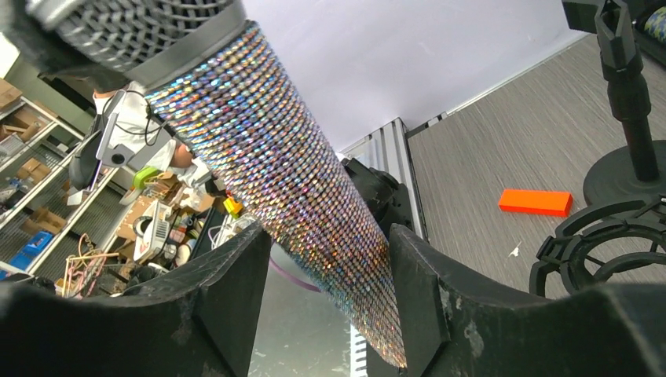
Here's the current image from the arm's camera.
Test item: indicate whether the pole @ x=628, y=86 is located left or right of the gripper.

right

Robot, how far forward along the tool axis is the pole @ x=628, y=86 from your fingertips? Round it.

15 centimeters

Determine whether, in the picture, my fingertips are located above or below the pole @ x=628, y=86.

below

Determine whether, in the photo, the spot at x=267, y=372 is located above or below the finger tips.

below

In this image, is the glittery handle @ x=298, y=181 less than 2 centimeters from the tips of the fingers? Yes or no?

no

